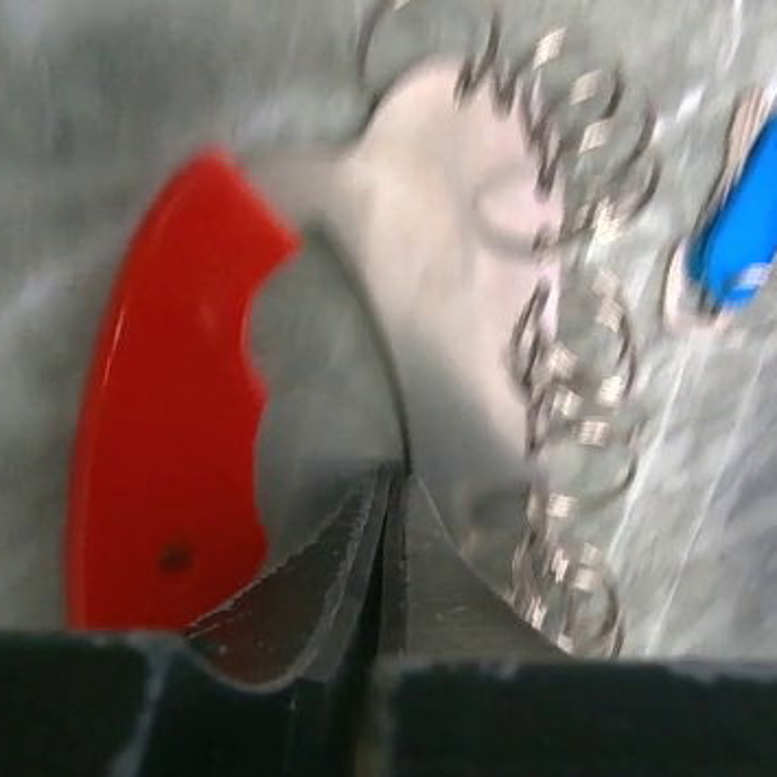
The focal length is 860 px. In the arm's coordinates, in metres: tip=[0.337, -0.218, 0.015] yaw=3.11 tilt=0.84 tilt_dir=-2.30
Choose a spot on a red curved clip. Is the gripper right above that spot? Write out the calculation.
Red curved clip: at (167, 537)
Where the gripper would land: (374, 483)
Gap right in the picture ≈ -0.038 m
Gap up in the picture ≈ 0.002 m
Picture right, in the arm's axes = (cos(yaw), sin(yaw)) = (cos(3.11), sin(3.11)) = (-1.000, 0.032)
Picture up, in the arm's axes = (-sin(yaw), cos(yaw)) = (-0.032, -1.000)
Move = gap right · picture right + gap up · picture up = -0.038 · (-1.000, 0.032) + 0.002 · (-0.032, -1.000) = (0.038, -0.003) m
New position = tip + move = (0.337, -0.218) + (0.038, -0.003) = (0.375, -0.221) m
Distance to move = √(0.038² + (-0.003)²) = 0.038 m
Lined up (within 0.02 m)? 0.038 ≥ 0.02, so no
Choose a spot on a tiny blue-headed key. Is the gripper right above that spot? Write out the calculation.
Tiny blue-headed key: at (736, 248)
Where the gripper would land: (374, 483)
Gap right in the picture ≈ 0.087 m
Gap up in the picture ≈ 0.038 m
Picture right, in the arm's axes = (cos(yaw), sin(yaw)) = (cos(3.11), sin(3.11)) = (-1.000, 0.032)
Picture up, in the arm's axes = (-sin(yaw), cos(yaw)) = (-0.032, -1.000)
Move = gap right · picture right + gap up · picture up = 0.087 · (-1.000, 0.032) + 0.038 · (-0.032, -1.000) = (-0.088, -0.035) m
New position = tip + move = (0.337, -0.218) + (-0.088, -0.035) = (0.249, -0.253) m
Distance to move = √((-0.088)² + (-0.035)²) = 0.095 m
Lined up (within 0.02 m)? 0.095 ≥ 0.02, so no
